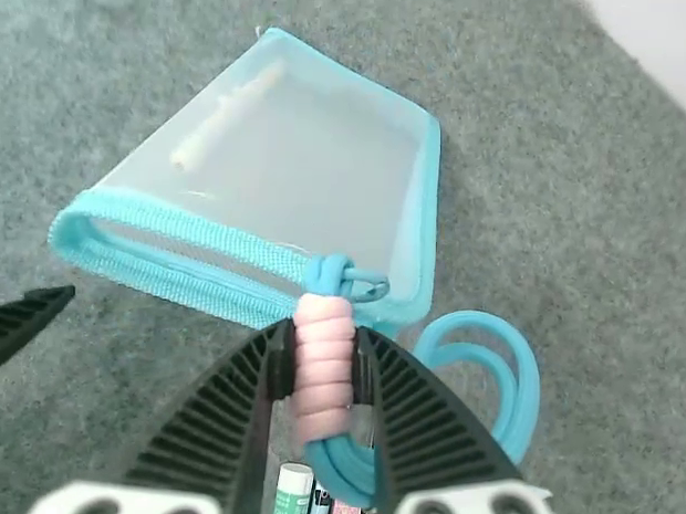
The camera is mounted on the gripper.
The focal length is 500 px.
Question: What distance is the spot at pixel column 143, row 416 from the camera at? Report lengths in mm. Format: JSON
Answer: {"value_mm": 291}

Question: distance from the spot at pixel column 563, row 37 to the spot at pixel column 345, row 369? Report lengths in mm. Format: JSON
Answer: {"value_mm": 335}

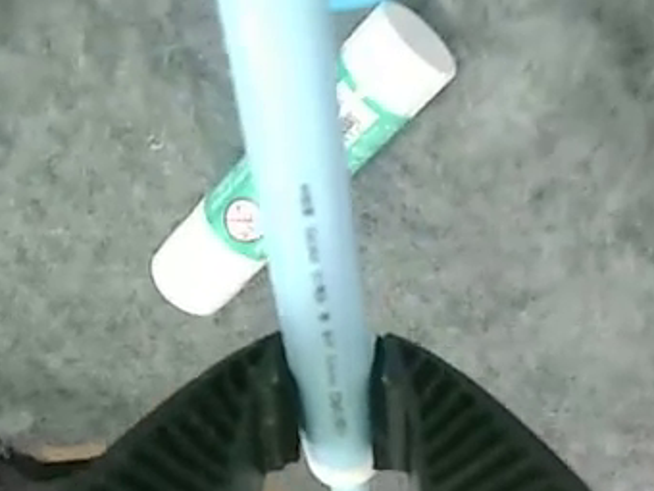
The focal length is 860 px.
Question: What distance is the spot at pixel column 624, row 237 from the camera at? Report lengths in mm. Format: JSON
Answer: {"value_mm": 195}

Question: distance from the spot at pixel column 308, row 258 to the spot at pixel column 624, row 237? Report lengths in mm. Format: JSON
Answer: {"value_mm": 112}

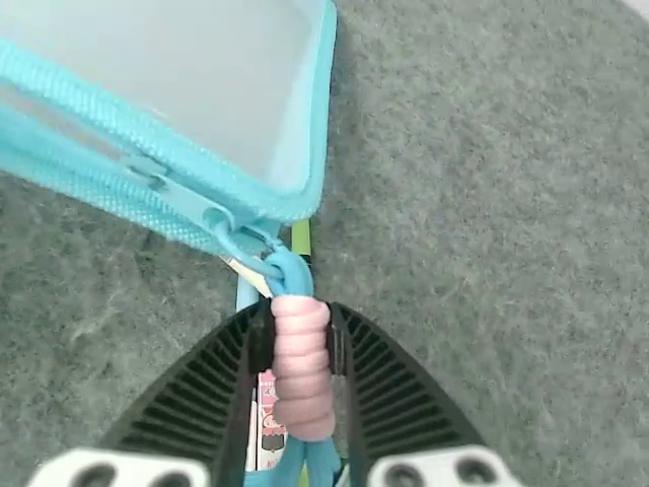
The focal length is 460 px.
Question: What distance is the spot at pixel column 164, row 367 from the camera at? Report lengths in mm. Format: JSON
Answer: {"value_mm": 213}

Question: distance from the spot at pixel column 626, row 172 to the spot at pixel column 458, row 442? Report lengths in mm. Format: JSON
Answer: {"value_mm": 276}

